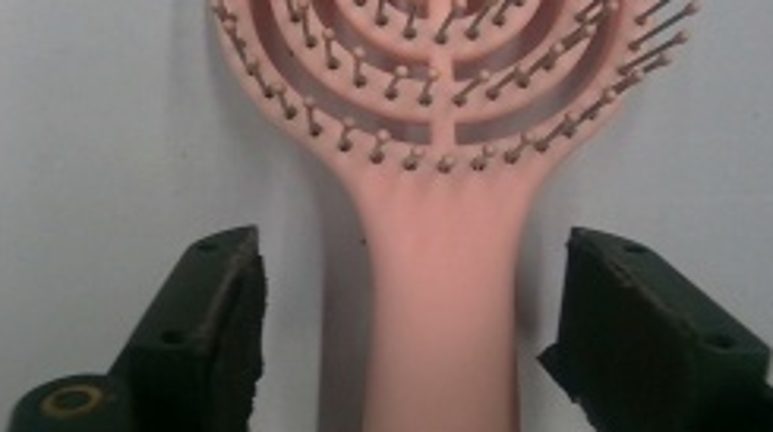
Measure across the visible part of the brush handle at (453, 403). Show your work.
Actual size ≈ 1.8 cm
Edge pixels: (367, 403), (515, 403)
Size in the image = 515 − 367 = 148 px
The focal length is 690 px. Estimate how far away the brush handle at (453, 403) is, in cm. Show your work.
Depth = focal length × actual size ÷ size in the image = 690 × 1.8 ÷ 148 = 8.4 cm
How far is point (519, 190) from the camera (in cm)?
8.6
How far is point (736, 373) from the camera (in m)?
0.066
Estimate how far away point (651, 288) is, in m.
0.078
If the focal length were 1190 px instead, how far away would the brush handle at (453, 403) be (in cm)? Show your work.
Depth = focal length × actual size ÷ size in the image = 1190 × 1.8 ÷ 148 = 14.5 cm
